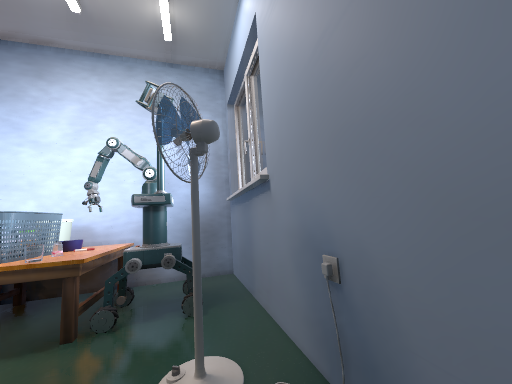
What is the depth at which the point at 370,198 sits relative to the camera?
23.33 inches

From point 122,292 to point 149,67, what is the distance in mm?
2471

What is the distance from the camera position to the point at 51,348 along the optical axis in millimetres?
1153

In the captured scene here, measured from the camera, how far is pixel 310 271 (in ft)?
2.956

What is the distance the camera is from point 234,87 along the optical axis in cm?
237.0

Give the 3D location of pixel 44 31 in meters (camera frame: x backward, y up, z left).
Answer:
(-2.167, 1.599, 2.108)

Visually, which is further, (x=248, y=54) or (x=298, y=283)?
(x=248, y=54)

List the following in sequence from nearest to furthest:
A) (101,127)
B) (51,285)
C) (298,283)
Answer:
(298,283) < (51,285) < (101,127)

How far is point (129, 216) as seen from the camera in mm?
2330

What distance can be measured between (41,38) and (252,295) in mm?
3297

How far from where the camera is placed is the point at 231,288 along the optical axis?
1990mm

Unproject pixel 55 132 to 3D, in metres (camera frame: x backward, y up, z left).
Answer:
(-2.246, 0.614, 2.070)

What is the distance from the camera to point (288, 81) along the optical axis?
3.457 ft

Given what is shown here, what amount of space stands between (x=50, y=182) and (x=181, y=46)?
1987 mm

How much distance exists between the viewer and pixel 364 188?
24.10 inches

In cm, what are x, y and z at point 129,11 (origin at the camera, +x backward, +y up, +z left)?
(-202.2, 167.8, 117.6)

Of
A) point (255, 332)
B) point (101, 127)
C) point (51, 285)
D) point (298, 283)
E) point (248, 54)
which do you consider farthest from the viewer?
point (101, 127)

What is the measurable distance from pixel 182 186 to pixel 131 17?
1701 millimetres

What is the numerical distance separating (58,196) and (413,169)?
2.878 m

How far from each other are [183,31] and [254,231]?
2.195 metres

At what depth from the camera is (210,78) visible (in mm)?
2820

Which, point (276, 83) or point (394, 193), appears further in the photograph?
point (276, 83)

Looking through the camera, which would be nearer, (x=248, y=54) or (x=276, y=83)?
(x=276, y=83)
